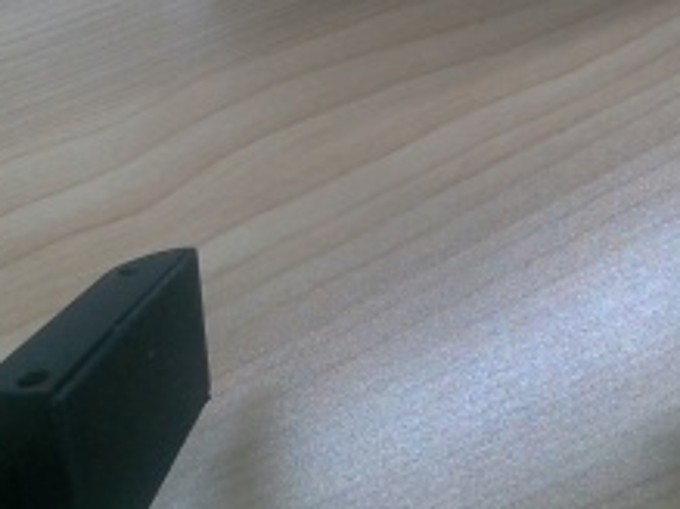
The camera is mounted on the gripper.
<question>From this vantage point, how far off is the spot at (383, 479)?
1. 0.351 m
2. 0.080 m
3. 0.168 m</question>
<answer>2. 0.080 m</answer>
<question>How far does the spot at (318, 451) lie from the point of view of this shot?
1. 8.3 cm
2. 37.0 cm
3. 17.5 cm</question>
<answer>1. 8.3 cm</answer>
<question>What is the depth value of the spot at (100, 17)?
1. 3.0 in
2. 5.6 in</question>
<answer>2. 5.6 in</answer>
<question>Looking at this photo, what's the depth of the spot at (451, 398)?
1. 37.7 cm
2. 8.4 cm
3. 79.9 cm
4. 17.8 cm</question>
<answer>2. 8.4 cm</answer>
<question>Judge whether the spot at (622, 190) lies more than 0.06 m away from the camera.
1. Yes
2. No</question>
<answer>1. Yes</answer>
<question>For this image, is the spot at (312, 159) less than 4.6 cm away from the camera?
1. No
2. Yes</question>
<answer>1. No</answer>
